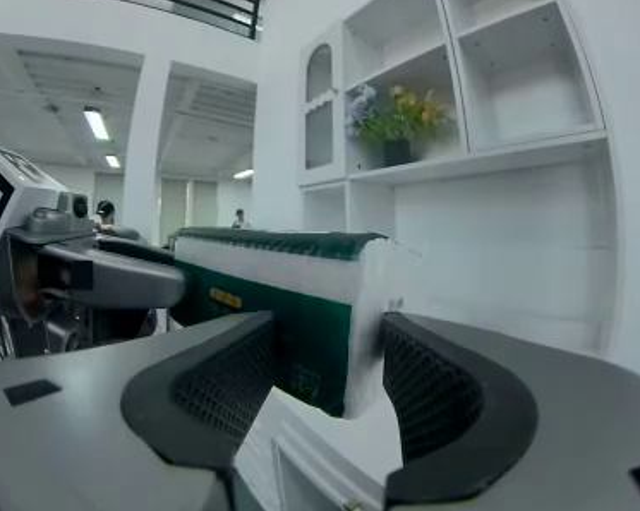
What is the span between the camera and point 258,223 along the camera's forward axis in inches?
83.37

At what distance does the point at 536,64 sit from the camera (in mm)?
469

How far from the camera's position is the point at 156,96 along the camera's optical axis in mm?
1588

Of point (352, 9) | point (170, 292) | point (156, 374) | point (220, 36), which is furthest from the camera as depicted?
point (220, 36)

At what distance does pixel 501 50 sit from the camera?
45.6 cm

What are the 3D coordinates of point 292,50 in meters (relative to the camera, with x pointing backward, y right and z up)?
(-1.551, -0.236, 1.524)

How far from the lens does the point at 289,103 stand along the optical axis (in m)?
1.62

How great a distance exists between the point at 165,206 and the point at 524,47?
762.7 centimetres

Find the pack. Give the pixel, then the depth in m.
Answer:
(290, 258), 0.110 m

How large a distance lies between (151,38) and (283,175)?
1658 mm

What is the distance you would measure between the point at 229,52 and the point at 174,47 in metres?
0.51

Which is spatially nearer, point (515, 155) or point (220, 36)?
point (515, 155)

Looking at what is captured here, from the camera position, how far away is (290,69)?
5.192 ft

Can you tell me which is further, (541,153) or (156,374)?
(541,153)

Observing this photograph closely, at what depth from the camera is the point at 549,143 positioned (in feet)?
1.21

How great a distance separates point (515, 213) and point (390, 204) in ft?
1.48

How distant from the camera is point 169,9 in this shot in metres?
1.64

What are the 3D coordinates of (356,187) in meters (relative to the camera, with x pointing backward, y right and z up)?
(-0.847, 0.122, 0.226)
